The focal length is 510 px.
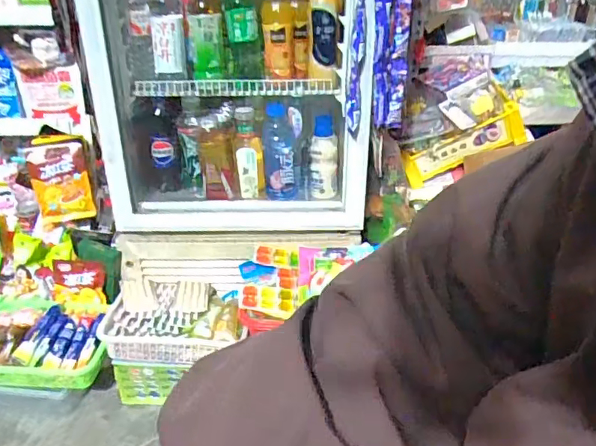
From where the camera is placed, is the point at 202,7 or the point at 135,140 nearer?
the point at 202,7

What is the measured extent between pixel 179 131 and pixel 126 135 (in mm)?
107

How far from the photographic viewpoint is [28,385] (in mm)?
933

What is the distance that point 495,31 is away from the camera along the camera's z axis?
1.40 metres

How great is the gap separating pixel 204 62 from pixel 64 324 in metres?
0.57

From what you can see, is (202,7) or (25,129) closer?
(202,7)

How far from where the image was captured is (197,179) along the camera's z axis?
1.15m

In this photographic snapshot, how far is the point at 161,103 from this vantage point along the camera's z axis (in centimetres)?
104.6

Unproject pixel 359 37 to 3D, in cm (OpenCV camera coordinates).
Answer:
(10.2, -30.5, 84.6)

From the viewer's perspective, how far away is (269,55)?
99.4 cm

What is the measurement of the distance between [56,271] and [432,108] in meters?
0.88

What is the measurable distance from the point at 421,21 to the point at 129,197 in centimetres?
77.1

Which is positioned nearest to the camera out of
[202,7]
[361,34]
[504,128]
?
[361,34]

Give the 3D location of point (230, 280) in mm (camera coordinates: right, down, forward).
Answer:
(-142, 121, 1086)

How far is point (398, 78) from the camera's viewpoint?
0.91 metres

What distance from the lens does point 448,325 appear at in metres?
0.28

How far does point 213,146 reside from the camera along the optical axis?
1.03 meters

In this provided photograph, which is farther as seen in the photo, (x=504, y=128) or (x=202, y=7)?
(x=504, y=128)

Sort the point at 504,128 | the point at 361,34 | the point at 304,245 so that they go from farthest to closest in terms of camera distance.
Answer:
the point at 504,128, the point at 304,245, the point at 361,34

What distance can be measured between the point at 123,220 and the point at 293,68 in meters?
0.46

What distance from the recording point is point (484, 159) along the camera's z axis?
1.22 metres

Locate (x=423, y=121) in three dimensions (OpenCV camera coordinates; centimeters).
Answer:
(28.1, -22.7, 115.0)

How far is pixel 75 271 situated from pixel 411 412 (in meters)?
0.93
